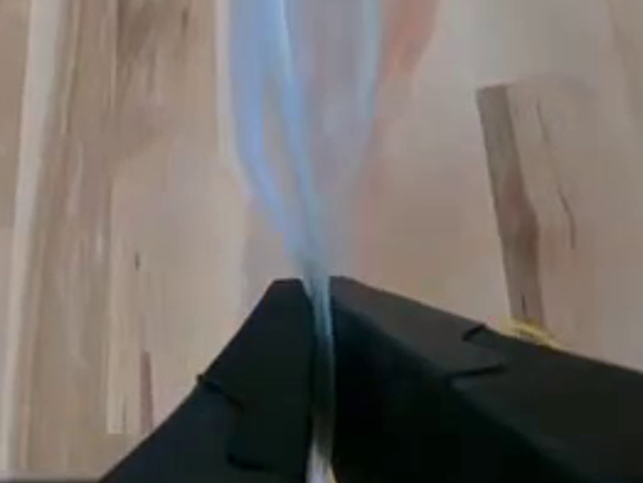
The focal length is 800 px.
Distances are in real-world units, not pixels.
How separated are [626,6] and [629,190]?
0.198ft

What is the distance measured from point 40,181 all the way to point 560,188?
18.9 centimetres

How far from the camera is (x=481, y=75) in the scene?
0.855 feet

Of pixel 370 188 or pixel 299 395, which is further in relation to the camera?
pixel 370 188

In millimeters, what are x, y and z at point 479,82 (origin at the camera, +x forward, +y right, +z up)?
(260, 50, 52)

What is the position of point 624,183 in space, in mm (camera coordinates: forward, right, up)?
(239, 86, 17)

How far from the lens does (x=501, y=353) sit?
0.236 feet

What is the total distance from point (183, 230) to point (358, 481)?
198 millimetres

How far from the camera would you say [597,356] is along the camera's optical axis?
0.754ft

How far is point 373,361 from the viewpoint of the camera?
0.265 feet

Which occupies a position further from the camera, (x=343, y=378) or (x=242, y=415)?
(x=343, y=378)

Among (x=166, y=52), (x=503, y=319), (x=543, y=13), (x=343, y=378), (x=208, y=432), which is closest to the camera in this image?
(x=208, y=432)

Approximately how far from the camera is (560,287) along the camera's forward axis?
0.777ft

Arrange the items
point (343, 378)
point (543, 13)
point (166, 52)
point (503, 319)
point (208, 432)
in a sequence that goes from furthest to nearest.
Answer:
1. point (166, 52)
2. point (543, 13)
3. point (503, 319)
4. point (343, 378)
5. point (208, 432)

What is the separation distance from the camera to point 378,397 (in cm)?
8.0

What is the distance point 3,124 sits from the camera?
1.030 ft

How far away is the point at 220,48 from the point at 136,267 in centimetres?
8.8

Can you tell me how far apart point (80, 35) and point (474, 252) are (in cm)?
18.3

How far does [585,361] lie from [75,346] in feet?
0.77

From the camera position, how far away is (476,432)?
5.9 centimetres

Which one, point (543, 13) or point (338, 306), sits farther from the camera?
point (543, 13)

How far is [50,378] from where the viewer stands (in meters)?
0.28

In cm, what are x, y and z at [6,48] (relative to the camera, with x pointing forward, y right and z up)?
(32.5, -13.6, 8.3)
